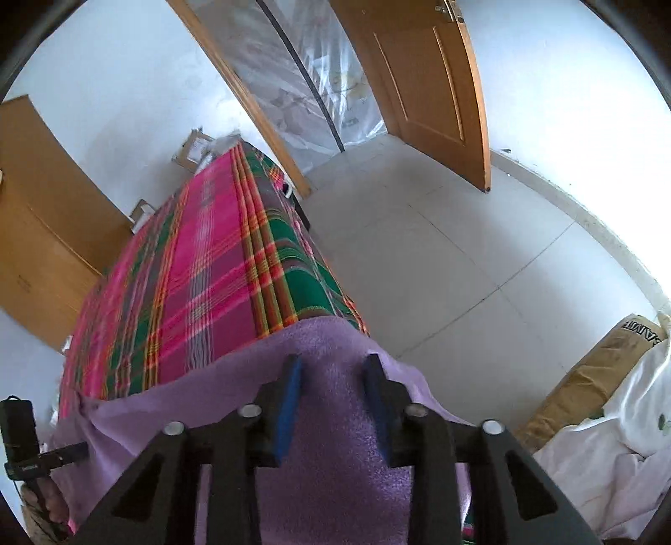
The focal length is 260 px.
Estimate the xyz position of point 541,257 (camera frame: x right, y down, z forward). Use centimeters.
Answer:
(80.3, -14.2, 75.2)

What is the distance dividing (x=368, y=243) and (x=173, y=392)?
1.080 m

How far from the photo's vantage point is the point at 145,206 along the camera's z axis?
114.1 cm

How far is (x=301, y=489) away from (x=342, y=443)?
28 mm

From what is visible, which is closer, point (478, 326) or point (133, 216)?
point (478, 326)

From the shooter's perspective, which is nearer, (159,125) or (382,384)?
(382,384)

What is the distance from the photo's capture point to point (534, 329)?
0.652m

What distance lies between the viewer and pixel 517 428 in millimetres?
532

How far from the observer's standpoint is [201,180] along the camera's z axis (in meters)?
0.454

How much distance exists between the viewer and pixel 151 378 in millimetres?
182

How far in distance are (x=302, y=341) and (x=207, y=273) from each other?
149 mm

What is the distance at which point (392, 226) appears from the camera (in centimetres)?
113.9

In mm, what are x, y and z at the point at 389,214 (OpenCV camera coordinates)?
(269, -383, 1188)

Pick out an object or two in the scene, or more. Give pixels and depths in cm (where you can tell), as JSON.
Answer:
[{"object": "cardboard box", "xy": [587, 377]}, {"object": "open wooden door", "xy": [428, 84], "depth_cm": 85.0}, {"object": "wooden wardrobe", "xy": [38, 210]}]

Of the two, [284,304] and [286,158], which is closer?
[284,304]

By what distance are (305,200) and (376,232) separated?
63.6 centimetres

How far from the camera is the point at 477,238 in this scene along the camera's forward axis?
92.1 centimetres

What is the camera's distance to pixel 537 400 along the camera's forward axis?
0.541m
